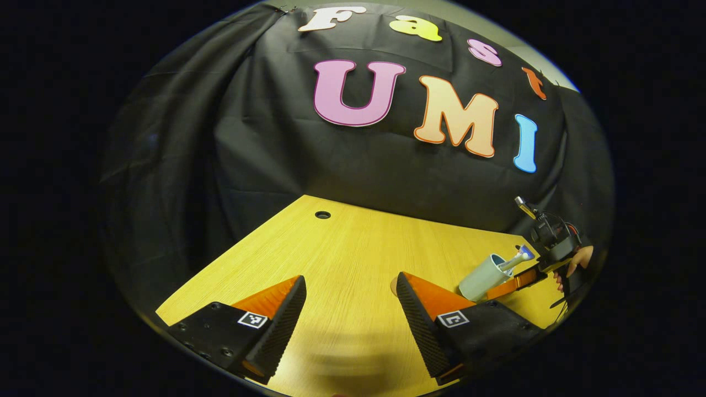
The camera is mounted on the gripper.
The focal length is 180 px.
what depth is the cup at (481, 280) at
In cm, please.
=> 25.5 centimetres
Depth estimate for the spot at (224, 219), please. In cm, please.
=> 70.3 centimetres
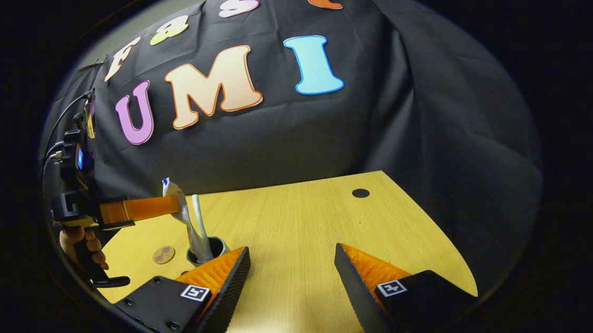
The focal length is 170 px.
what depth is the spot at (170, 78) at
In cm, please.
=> 44.9 centimetres
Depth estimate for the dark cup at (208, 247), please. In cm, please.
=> 21.8 centimetres
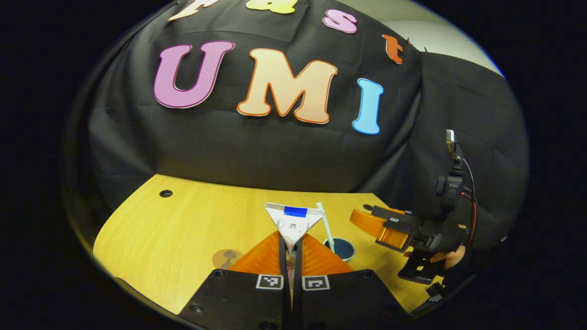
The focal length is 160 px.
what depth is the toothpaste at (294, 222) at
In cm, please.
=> 13.2 centimetres
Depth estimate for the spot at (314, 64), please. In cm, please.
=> 50.6 centimetres
